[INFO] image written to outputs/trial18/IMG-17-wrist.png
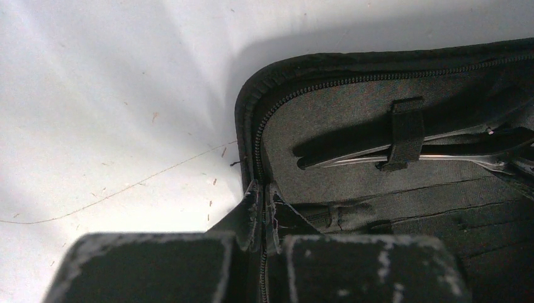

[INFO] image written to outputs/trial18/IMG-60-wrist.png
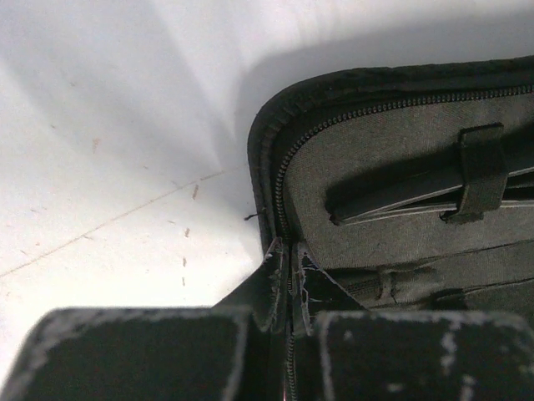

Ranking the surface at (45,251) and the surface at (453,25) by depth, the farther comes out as the surface at (45,251).
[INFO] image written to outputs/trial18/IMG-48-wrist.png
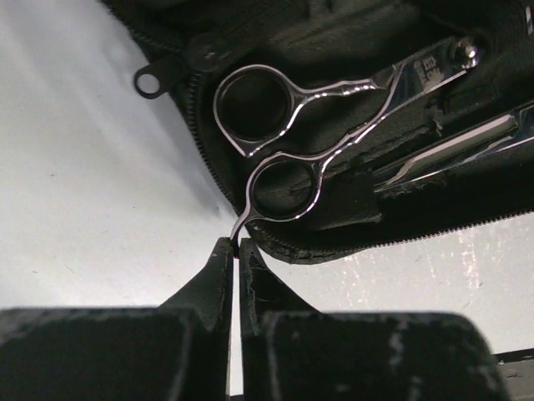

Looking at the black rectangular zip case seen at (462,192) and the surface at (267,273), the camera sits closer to the surface at (267,273).
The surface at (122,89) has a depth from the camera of 12.4 cm.
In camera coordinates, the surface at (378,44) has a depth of 10.9 cm.
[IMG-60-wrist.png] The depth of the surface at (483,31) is 11.6 cm.
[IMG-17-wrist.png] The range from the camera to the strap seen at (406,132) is 13.2 cm.
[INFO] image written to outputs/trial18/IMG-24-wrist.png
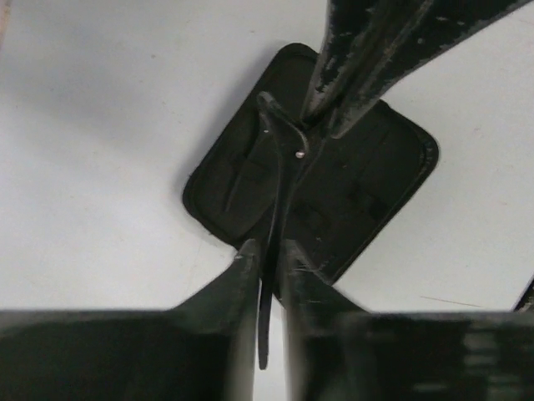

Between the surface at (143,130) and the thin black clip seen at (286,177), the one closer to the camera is the thin black clip seen at (286,177).
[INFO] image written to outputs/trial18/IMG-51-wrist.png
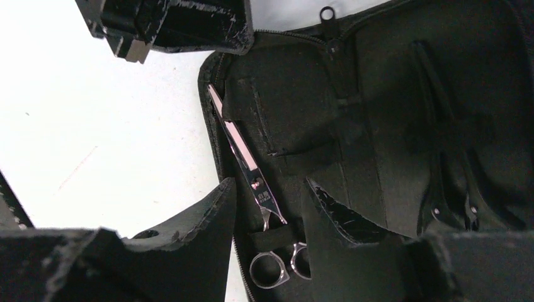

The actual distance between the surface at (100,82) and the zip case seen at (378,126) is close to 19.2 cm.
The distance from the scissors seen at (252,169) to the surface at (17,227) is 18.0 cm.
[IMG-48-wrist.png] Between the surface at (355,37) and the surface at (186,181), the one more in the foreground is the surface at (355,37).
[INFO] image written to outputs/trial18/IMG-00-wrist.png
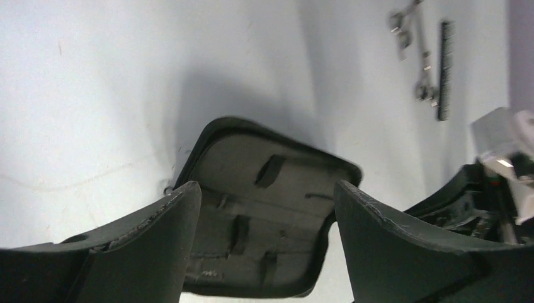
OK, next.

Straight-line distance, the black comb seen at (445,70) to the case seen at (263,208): 41.8 cm.
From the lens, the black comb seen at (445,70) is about 48.1 cm away.
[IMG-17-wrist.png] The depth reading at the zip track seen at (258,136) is 12.9 cm.
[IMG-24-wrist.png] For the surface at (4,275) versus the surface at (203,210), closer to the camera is the surface at (203,210).
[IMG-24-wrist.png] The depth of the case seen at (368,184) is 33.2 cm.
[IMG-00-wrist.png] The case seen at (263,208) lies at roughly 31.8 cm from the camera.
